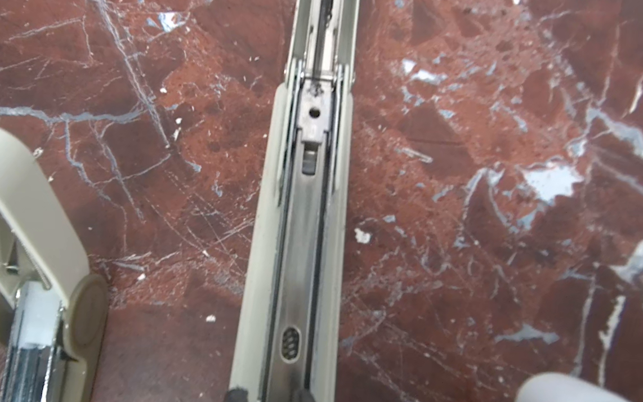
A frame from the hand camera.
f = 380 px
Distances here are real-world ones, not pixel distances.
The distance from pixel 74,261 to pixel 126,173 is 46 millimeters.
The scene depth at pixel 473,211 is 160 millimeters.
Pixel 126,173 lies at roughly 147 millimeters from the camera.
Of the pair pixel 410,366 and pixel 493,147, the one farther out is pixel 493,147.
